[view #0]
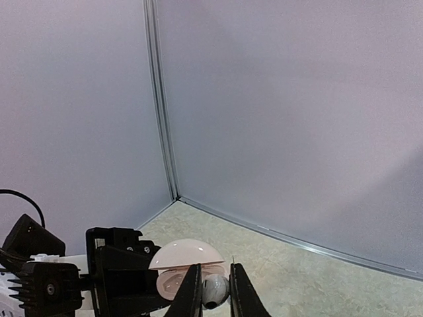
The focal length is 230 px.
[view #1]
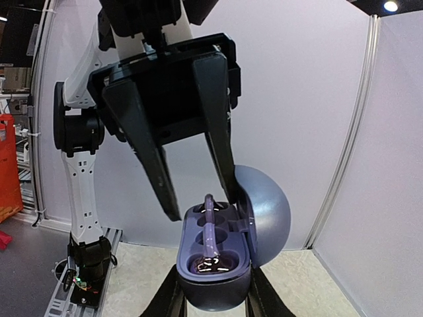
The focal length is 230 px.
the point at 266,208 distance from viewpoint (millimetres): 70
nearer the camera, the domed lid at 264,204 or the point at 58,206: domed lid at 264,204
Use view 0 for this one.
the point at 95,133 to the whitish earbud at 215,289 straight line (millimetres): 623
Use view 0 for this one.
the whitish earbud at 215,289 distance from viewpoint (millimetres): 83
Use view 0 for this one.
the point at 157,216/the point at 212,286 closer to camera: point at 212,286
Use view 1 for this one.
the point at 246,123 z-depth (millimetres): 636
